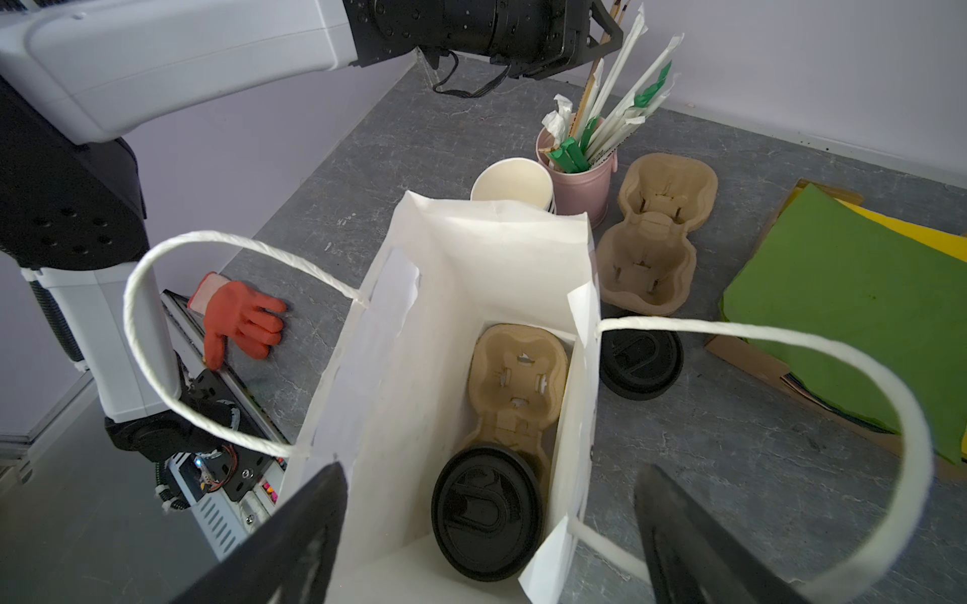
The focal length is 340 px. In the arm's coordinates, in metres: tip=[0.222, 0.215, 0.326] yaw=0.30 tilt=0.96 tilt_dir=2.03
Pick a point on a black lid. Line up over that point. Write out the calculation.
Black lid: pixel (488, 510)
Where the gripper would land: (548, 480)
Error right in the image ≈ -0.042 m
Error up in the image ≈ -0.018 m
Image right, in the arm's axes = (cos(yaw), sin(yaw)) = (cos(0.30), sin(0.30)) = (0.955, 0.296)
Image up, in the arm's axes = (-sin(yaw), cos(yaw)) = (-0.296, 0.955)
Move = error right × image right + error up × image up = -0.042 × (0.955, 0.296) + (-0.018) × (-0.296, 0.955) = (-0.035, -0.030) m
Target = tip + move = (0.222, 0.215) + (-0.035, -0.030) = (0.187, 0.185) m
Distance to move = √((-0.035)² + (-0.030)²) = 0.046 m
Already lined up (within 0.02 m)? 0.046 ≥ 0.02, so no
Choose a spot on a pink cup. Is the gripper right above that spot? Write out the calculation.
Pink cup: pixel (579, 190)
Where the gripper would land: (548, 480)
Error right in the image ≈ 0.065 m
Error up in the image ≈ 0.290 m
Image right, in the arm's axes = (cos(yaw), sin(yaw)) = (cos(0.30), sin(0.30)) = (0.955, 0.296)
Image up, in the arm's axes = (-sin(yaw), cos(yaw)) = (-0.296, 0.955)
Move = error right × image right + error up × image up = 0.065 × (0.955, 0.296) + 0.290 × (-0.296, 0.955) = (-0.024, 0.296) m
Target = tip + move = (0.222, 0.215) + (-0.024, 0.296) = (0.198, 0.511) m
Distance to move = √((-0.024)² + 0.296²) = 0.297 m
Lined up (within 0.02 m)? 0.297 ≥ 0.02, so no
